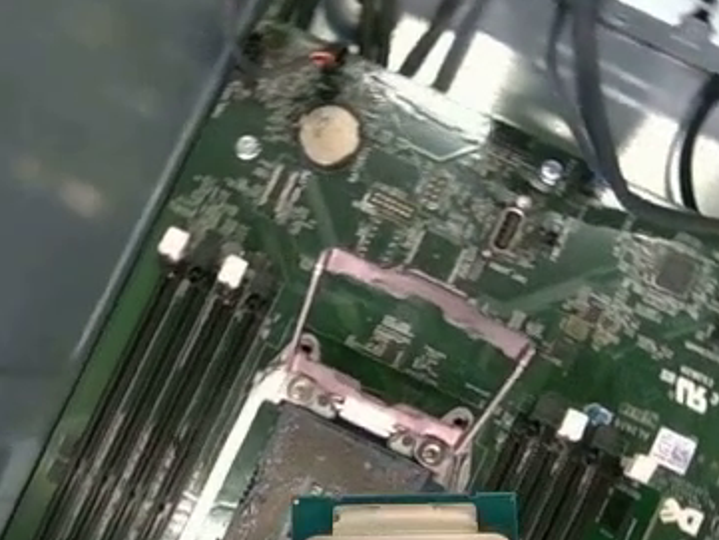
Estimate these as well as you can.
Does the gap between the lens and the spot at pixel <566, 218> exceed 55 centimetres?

No

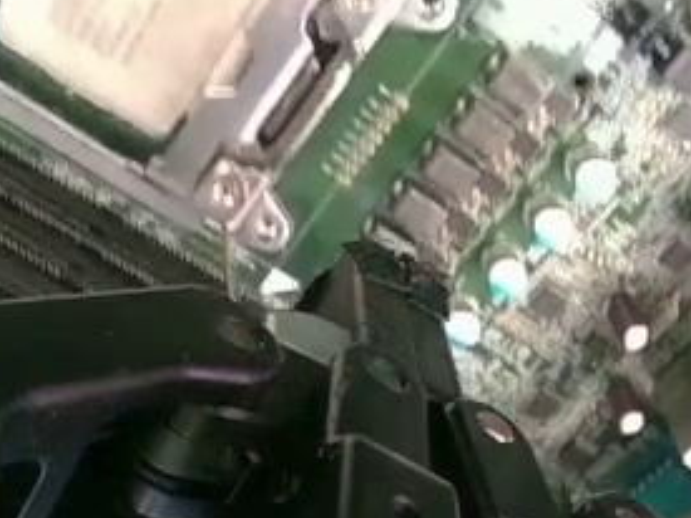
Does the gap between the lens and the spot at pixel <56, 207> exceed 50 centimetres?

No

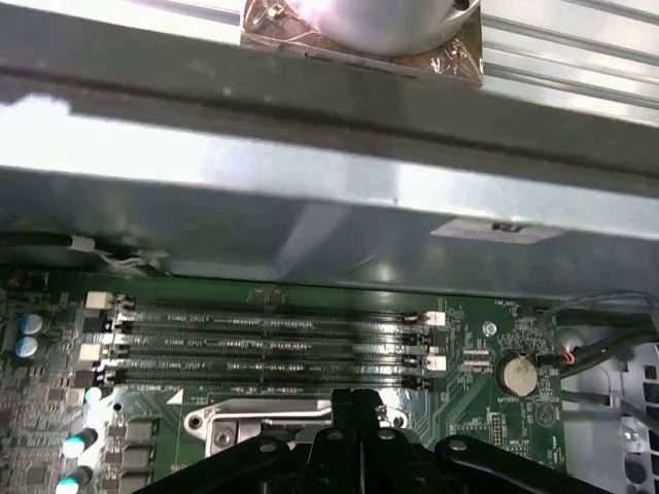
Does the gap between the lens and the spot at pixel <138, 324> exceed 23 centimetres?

No

